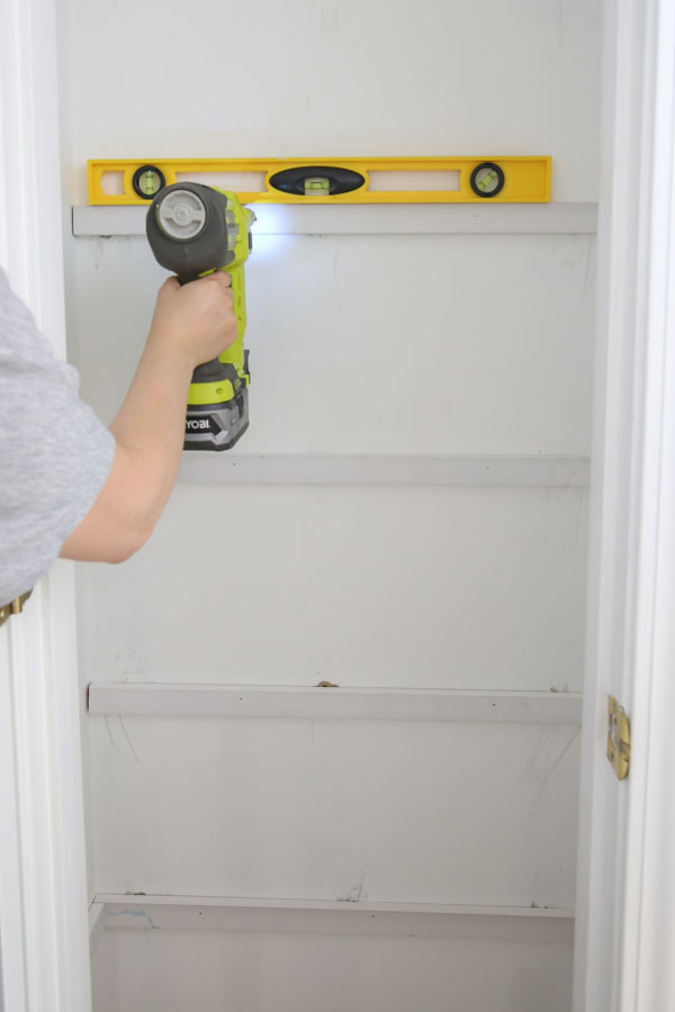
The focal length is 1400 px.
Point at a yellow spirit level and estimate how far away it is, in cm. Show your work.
Position in the image: (331, 180)
Edge pixels: (91, 180), (550, 180)
Size in the image = 550 - 91 = 459 px
Actual size ~ 60.5 cm
Depth = focal length * actual size / size in the image = 1400 * 60.5 / 459 = 184.5 cm
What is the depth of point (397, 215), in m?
1.85
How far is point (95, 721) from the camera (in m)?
1.98
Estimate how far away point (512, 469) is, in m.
1.90
